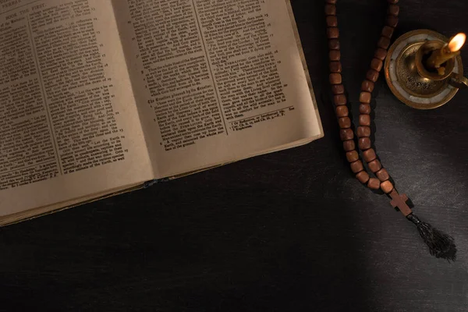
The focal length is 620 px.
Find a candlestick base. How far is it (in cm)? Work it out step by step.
Location: (416, 73)
Opposite edges: (395, 41), (448, 101)
Size in pixels = sqrt((448 - 395)**2 + (101 - 41)**2) = 80 px
Physical size ~ 6.7 cm
Depth = focal length * physical size / size in pixels = 620 * 6.7 / 80 = 51.9 cm
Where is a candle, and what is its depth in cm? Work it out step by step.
Location: (446, 53)
Opposite edges: (429, 68), (465, 34)
Size in pixels = sqrt((465 - 429)**2 + (68 - 34)**2) = 50 px
Physical size ~ 3.9 cm
Depth = focal length * physical size / size in pixels = 620 * 3.9 / 50 = 48.4 cm
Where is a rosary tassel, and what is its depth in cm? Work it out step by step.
Location: (435, 239)
Opposite edges: (408, 214), (455, 258)
Size in pixels = sqrt((455 - 408)**2 + (258 - 214)**2) = 64 px
Physical size ~ 5.4 cm
Depth = focal length * physical size / size in pixels = 620 * 5.4 / 64 = 52.3 cm
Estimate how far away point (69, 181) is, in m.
0.515
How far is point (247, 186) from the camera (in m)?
0.538
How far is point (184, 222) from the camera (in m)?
0.536
